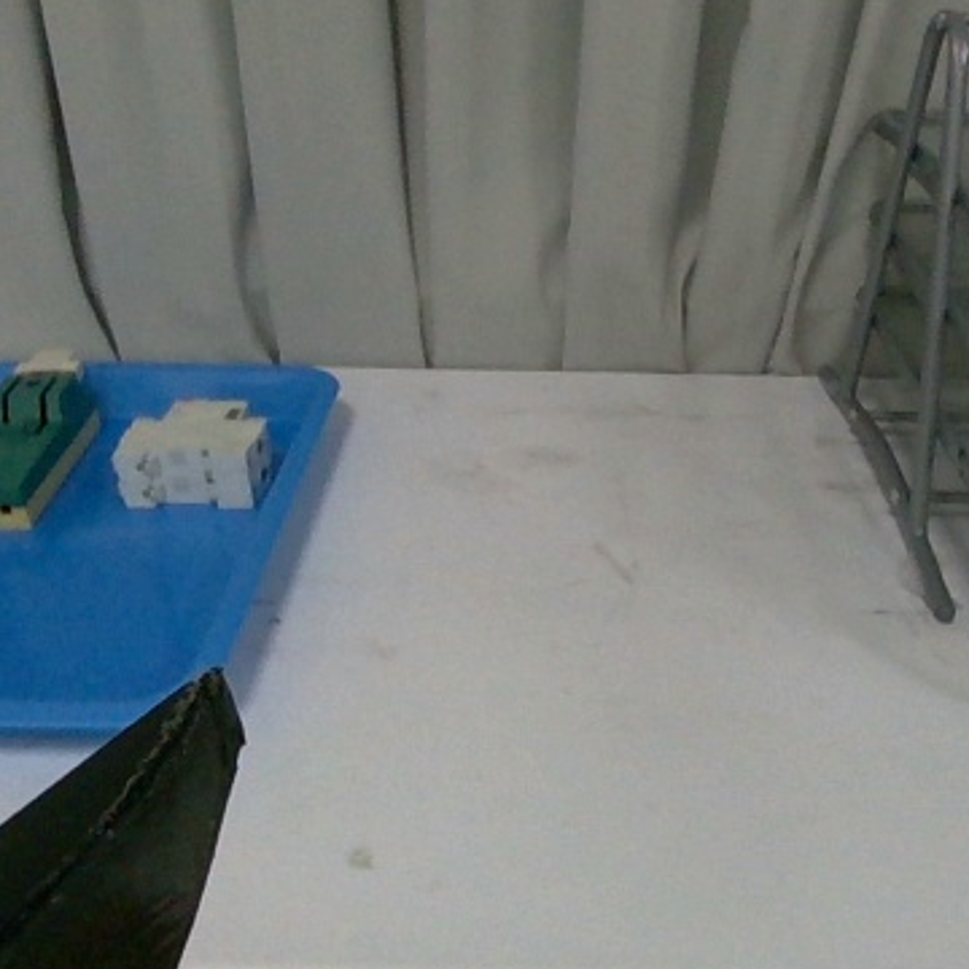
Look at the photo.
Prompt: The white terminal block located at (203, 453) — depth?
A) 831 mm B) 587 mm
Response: B

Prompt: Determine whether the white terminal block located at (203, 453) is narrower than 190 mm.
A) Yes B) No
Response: A

